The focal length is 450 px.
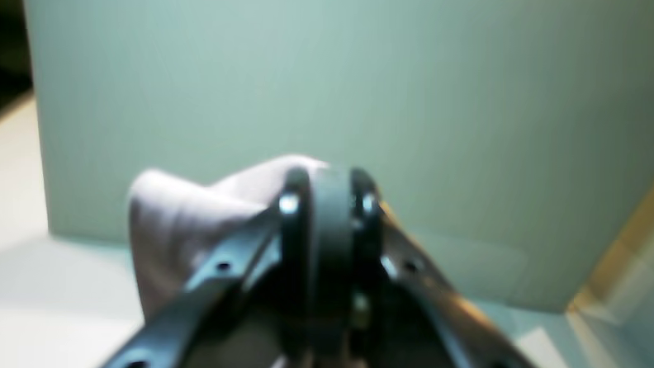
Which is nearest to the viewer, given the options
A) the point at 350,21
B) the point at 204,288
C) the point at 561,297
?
the point at 204,288

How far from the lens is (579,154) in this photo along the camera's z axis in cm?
55.4

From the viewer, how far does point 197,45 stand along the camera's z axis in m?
0.469

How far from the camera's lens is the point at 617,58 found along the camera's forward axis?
50.4 cm

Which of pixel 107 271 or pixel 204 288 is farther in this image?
pixel 107 271

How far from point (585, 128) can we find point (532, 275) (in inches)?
8.58

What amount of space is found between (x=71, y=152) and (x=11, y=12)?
695 mm

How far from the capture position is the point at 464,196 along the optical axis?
0.572 m

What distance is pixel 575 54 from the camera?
0.497 m

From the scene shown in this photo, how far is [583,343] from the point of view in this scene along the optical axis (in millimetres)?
611

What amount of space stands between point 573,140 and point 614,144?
54 mm

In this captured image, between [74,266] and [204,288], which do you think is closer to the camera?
[204,288]

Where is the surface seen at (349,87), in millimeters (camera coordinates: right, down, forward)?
(24, -103, 499)

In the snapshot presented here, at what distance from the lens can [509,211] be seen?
585mm

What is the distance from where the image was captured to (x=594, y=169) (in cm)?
56.5

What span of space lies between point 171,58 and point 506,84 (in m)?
0.360

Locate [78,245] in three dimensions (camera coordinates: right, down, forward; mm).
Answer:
(-318, 79, 560)

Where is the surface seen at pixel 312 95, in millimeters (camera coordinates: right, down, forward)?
(-16, -95, 500)

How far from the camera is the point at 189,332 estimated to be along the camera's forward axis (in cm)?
6.6

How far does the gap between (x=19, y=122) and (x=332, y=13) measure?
69.2cm

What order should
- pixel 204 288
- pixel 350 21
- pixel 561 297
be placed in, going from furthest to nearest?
pixel 561 297, pixel 350 21, pixel 204 288

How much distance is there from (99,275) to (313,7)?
0.388 metres

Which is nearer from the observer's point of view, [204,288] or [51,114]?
[204,288]
